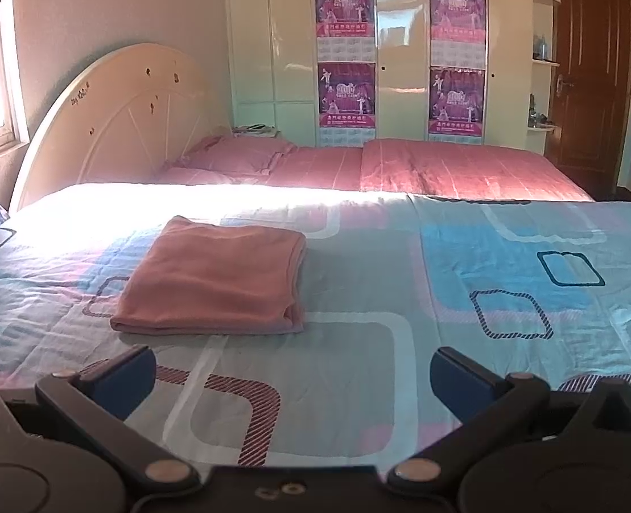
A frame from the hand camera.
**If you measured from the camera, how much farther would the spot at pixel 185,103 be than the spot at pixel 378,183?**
0.30 metres

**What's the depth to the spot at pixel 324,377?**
0.40 metres

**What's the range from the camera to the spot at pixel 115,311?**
0.47 metres

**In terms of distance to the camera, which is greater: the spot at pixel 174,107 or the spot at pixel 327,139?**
The spot at pixel 327,139

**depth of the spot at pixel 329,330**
0.46 metres

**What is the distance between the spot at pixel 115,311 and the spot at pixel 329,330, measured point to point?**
0.25 metres

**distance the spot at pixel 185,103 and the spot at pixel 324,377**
1.87 metres

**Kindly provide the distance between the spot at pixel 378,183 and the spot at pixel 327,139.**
1.27 metres

